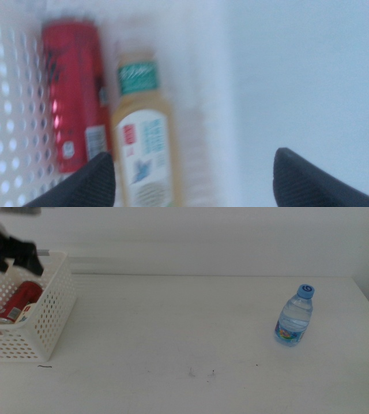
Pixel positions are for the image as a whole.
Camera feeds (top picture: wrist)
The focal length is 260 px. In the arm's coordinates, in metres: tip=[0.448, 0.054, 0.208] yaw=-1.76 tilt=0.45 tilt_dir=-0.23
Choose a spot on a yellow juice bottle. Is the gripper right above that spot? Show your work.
Yellow juice bottle: pixel (141, 146)
Spot straight below the gripper: (187, 138)
Offset right in the image ≈ -0.042 m
Offset up in the image ≈ 0.001 m
Image right, in the arm's axes = (cos(yaw), sin(yaw)) = (cos(-1.76), sin(-1.76)) = (-0.188, -0.982)
Image up, in the arm's axes = (-sin(yaw), cos(yaw)) = (0.982, -0.188)
Move = offset right × image right + offset up × image up = -0.042 × (-0.188, -0.982) + 0.001 × (0.982, -0.188) = (0.009, 0.041) m
Goal = tip + move = (0.448, 0.054) + (0.009, 0.041) = (0.457, 0.095) m
Length of the move = √(0.009² + 0.041²) = 0.042 m
Lined up (within 0.02 m)? 0.042 ≥ 0.02, so no
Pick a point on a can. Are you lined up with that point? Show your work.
Can: pixel (75, 98)
Spot straight below the gripper: (187, 138)
Offset right in the image ≈ -0.104 m
Offset up in the image ≈ 0.047 m
Image right, in the arm's axes = (cos(yaw), sin(yaw)) = (cos(-1.76), sin(-1.76)) = (-0.188, -0.982)
Image up, in the arm's axes = (-sin(yaw), cos(yaw)) = (0.982, -0.188)
Move = offset right × image right + offset up × image up = -0.104 × (-0.188, -0.982) + 0.047 × (0.982, -0.188) = (0.066, 0.093) m
Goal = tip + move = (0.448, 0.054) + (0.066, 0.093) = (0.514, 0.147) m
Length of the move = √(0.066² + 0.093²) = 0.114 m
Lined up (within 0.02 m)? 0.114 ≥ 0.02, so no
